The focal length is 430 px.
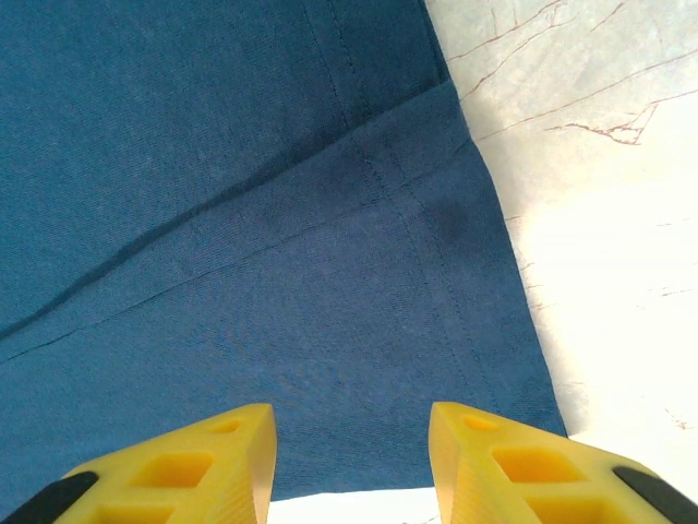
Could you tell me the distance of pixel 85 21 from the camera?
0.113m

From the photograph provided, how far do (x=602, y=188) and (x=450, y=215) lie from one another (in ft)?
0.128

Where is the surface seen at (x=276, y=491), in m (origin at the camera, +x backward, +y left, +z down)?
(-0.183, 0.029, 0.098)

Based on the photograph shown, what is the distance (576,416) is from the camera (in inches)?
5.70

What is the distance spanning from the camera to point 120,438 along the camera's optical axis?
0.189 meters

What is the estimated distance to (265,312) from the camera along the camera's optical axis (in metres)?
0.143

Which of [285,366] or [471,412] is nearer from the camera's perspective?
[471,412]

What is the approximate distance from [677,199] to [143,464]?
0.133 m

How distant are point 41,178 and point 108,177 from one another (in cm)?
2.5

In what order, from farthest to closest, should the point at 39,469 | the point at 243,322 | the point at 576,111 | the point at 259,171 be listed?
the point at 39,469
the point at 243,322
the point at 259,171
the point at 576,111

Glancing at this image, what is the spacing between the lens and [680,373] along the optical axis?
0.131 meters

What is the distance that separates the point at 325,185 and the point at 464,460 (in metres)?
0.077

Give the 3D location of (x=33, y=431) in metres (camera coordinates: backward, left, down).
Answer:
(-0.198, 0.145, 0.078)

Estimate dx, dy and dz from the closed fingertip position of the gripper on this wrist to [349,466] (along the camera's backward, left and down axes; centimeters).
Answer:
(-7.5, -0.1, 4.5)

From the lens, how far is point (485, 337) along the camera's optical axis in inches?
5.31

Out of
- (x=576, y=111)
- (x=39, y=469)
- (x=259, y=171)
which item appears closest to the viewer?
(x=576, y=111)

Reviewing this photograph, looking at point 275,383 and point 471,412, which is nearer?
point 471,412

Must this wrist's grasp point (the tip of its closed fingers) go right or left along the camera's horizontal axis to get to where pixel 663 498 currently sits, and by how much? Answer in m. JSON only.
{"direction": "right", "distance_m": 0.040}

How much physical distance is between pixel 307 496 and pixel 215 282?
0.344ft

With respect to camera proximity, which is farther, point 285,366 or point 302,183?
point 285,366

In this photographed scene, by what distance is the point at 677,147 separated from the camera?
0.104 m

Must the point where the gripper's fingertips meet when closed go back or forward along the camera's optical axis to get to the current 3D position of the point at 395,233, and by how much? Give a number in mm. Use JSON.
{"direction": "forward", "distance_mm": 33}

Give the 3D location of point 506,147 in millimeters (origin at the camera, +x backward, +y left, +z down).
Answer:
(-111, -42, -30)

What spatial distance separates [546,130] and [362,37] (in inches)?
2.02

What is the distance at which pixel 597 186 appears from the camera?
111 mm

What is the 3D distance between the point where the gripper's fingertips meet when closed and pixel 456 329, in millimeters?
56

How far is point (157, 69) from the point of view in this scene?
0.116 m
